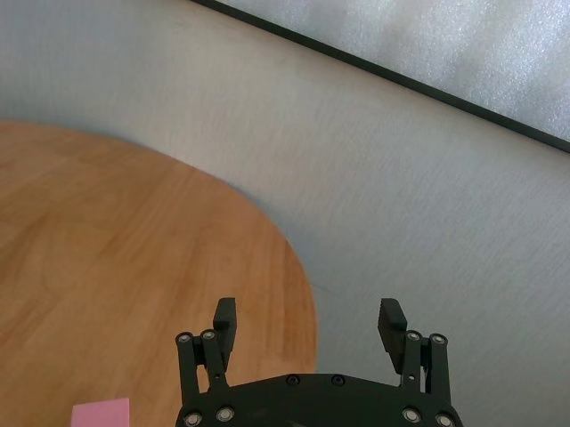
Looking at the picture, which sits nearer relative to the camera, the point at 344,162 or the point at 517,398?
the point at 344,162

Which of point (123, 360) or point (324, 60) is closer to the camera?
point (123, 360)

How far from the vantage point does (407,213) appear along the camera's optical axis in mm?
533

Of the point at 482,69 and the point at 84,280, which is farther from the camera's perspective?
the point at 482,69

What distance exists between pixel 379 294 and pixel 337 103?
12.70 inches

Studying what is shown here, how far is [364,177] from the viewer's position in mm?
529

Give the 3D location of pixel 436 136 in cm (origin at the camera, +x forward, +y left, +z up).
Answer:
(48.0, -20.8, 10.9)

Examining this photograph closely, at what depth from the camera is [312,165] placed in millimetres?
542

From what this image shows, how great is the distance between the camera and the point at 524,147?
1.500ft

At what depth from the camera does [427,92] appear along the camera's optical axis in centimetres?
43.9

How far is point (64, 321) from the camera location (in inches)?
10.91

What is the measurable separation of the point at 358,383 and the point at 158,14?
1.881 feet

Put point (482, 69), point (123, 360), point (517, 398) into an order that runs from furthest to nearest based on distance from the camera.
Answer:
point (517, 398) > point (482, 69) > point (123, 360)

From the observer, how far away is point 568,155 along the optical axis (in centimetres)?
44.7

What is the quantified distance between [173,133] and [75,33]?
218mm

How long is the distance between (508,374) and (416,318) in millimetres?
186

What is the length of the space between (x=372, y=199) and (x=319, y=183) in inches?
3.37

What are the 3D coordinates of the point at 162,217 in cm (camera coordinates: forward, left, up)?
(44.3, 15.4, -0.3)

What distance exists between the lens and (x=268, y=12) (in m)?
0.455

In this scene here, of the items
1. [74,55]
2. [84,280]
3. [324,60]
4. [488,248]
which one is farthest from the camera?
[74,55]

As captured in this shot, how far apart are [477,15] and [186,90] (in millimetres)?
404

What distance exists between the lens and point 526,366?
584 mm

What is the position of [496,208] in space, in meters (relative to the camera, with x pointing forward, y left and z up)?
(0.497, -0.302, 0.010)
